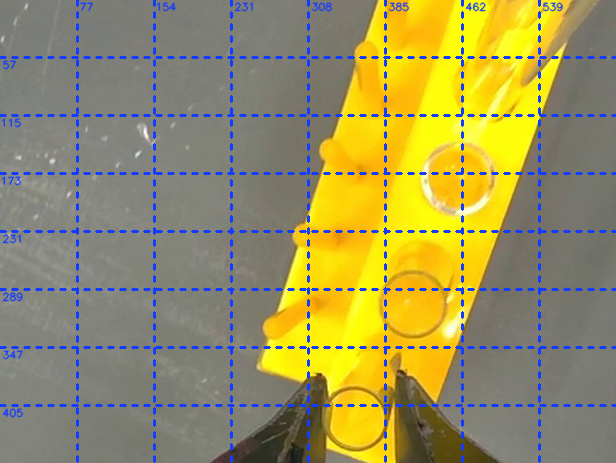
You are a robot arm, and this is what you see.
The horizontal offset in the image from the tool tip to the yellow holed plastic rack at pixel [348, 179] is 8 millimeters to the left.
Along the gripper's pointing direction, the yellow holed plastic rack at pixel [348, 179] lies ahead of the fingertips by 135 millimeters.
